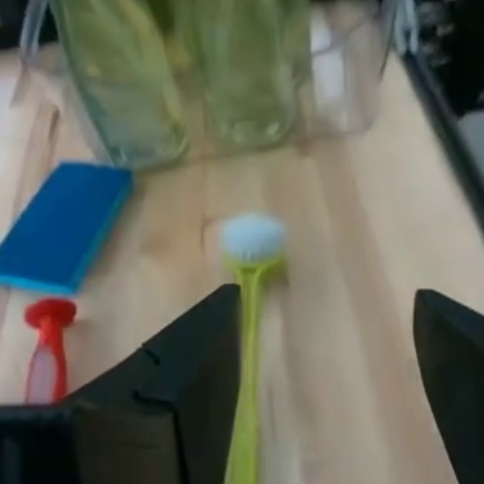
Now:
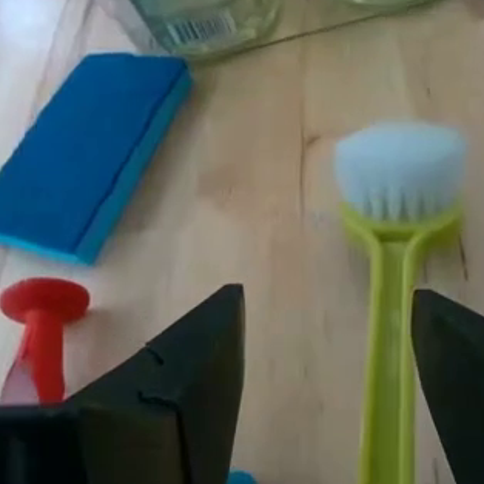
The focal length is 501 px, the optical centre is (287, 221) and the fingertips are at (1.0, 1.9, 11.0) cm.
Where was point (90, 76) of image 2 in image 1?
[66, 178]
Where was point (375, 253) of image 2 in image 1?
[240, 280]
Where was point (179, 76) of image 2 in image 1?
[126, 180]
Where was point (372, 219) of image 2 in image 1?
[238, 261]
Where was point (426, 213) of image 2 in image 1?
[264, 258]
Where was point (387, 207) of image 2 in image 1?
[245, 255]
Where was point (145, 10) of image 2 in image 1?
[106, 138]
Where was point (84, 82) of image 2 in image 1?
[61, 182]
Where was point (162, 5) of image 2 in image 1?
[116, 135]
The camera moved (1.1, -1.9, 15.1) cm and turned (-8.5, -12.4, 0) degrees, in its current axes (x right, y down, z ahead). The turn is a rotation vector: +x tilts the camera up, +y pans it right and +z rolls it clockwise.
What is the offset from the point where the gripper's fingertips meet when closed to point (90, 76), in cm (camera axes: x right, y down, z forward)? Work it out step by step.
In image 1: (66, 178)
Lens distortion: small
With the camera's turn undone = (66, 178) rotated by (8.5, 12.4, 0) degrees = (183, 107)
Disparity in x = 183 − 90 = 93 px
Pixels from centre = 183 − 287 = -104 px
Depth = (focal length × move right − pixels from centre × move ahead) ÷ disparity = (501 × 1.1 − (-104) × 15.1) ÷ 93 = (551.1 − (-1570.4)) ÷ 93 = 2121.5 ÷ 93 = 22.8 cm
Right of the camera ≈ -9.1 cm
Down from the camera ≈ -6.7 cm
Offset = (right, down, depth) − fingertips = (-9.1, -6.7, 22.8) − (1.0, 1.9, 11.0) = (-10.1, -8.6, 11.8) cm
If I closed now, would that point be between the fingertips? no
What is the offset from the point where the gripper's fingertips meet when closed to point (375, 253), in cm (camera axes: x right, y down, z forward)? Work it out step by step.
In image 1: (240, 280)
Lens distortion: small
With the camera's turn undone = (240, 280) rotated by (8.5, 12.4, 0) degrees = (349, 205)
Disparity in y = 205 − 253 = -48 px
Pixels from centre = 205 − 221 = -16 px
Depth = (focal length × move down − pixels from centre × move ahead) ÷ disparity = (501 × (-1.9) − (-16) × 15.1) ÷ (-48) = (-951.9 − (-241.6)) ÷ (-48) = -710.3 ÷ (-48) = 14.8 cm
Right of the camera = (x − centre x) × depth ÷ focal length = (375 − 287) × 14.8 ÷ 501 = 2.6 cm
Down from the camera = (y − centre y) × depth ÷ focal length = (253 − 221) × 14.8 ÷ 501 = 0.9 cm
Offset = (right, down, depth) − fingertips = (2.6, 0.9, 14.8) − (1.0, 1.9, 11.0) = (1.6, -1.0, 3.8) cm
If I closed now, would that point be between the fingertips? no
